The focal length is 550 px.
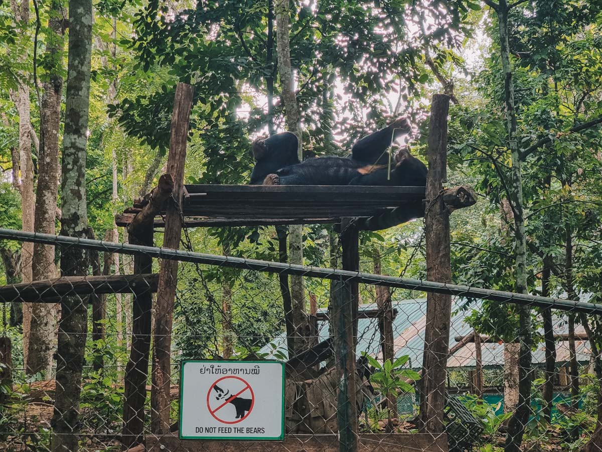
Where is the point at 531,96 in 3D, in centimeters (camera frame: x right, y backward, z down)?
(352, -834, -199)

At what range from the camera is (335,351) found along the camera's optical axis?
2168 millimetres

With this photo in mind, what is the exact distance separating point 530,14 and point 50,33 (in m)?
7.21

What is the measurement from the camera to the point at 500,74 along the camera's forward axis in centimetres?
872

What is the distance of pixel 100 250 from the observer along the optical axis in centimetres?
209

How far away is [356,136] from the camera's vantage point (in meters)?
8.01

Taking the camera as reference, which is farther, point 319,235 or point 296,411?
point 319,235

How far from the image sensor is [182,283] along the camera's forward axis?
11945 millimetres

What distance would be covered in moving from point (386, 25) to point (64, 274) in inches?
213

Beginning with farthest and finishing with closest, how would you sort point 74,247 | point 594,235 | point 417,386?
1. point 594,235
2. point 417,386
3. point 74,247

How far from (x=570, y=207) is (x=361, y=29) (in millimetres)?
3636

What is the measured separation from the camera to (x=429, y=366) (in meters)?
3.64

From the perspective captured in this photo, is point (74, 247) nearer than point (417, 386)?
Yes

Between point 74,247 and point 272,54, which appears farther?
point 272,54

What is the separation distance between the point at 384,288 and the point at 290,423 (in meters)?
3.29

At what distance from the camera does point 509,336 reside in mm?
6324

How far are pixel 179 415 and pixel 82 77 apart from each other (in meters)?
3.38

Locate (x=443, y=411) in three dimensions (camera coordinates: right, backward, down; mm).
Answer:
(843, -3230, 1096)

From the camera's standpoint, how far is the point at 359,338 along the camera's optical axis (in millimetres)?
3635

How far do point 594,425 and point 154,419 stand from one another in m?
5.20

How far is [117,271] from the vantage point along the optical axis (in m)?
17.7

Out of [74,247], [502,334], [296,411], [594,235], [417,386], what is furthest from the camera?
[594,235]

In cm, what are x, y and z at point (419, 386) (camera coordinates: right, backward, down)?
(102, -470, 138)
